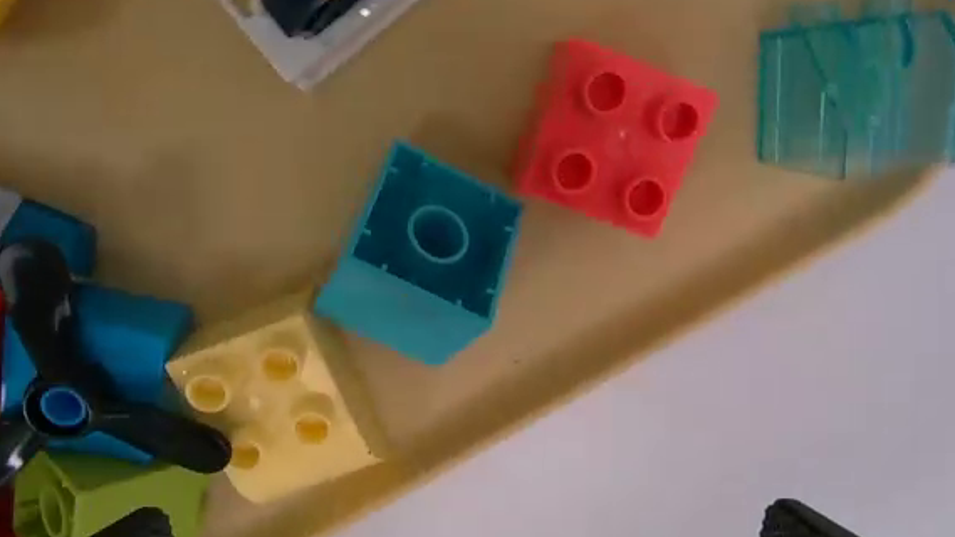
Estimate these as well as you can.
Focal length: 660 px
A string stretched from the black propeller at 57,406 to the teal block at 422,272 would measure 3.1 in.
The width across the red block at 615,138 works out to 1.3 in.
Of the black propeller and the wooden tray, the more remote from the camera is the wooden tray.
